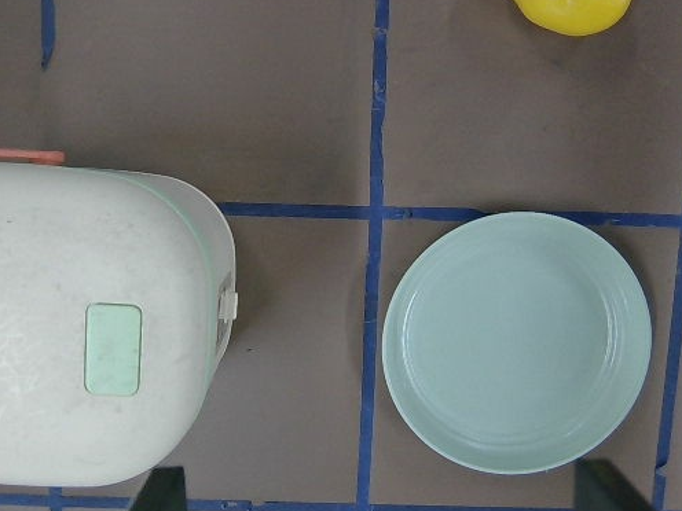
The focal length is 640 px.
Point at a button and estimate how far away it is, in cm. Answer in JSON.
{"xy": [116, 349], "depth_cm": 30.3}
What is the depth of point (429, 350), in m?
0.479
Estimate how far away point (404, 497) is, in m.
0.508
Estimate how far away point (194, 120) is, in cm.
46.9
